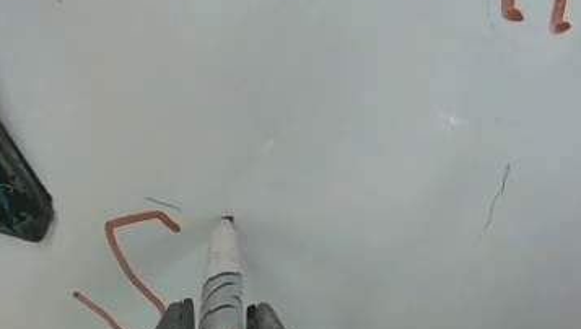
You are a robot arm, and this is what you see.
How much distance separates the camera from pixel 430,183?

Measured from the camera, pixel 430,183 is 21.0 cm away.

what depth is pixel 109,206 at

Pixel 109,206 appears at a camera distance of 22.5 cm.

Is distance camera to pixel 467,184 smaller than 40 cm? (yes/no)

Yes

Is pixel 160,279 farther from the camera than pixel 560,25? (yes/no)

Yes

